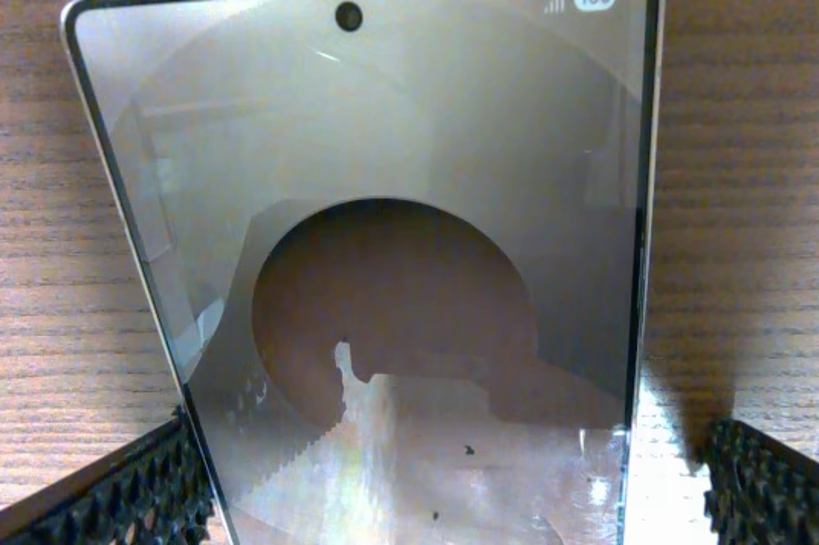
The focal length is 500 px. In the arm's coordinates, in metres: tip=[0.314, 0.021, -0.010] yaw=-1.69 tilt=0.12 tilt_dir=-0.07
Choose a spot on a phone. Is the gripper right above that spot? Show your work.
Phone: pixel (376, 153)
Spot straight below the gripper: (469, 446)
Offset right in the image ≈ -0.014 m
Offset up in the image ≈ 0.056 m
Image right, in the arm's axes = (cos(yaw), sin(yaw)) = (cos(-1.69), sin(-1.69)) = (-0.119, -0.993)
Image up, in the arm's axes = (-sin(yaw), cos(yaw)) = (0.993, -0.119)
Move = offset right × image right + offset up × image up = -0.014 × (-0.119, -0.993) + 0.056 × (0.993, -0.119) = (0.057, 0.007) m
New position = tip + move = (0.314, 0.021) + (0.057, 0.007) = (0.371, 0.028) m
Distance to move = √(0.057² + 0.007²) = 0.057 m
Lined up (within 0.02 m)? 0.057 ≥ 0.02, so no
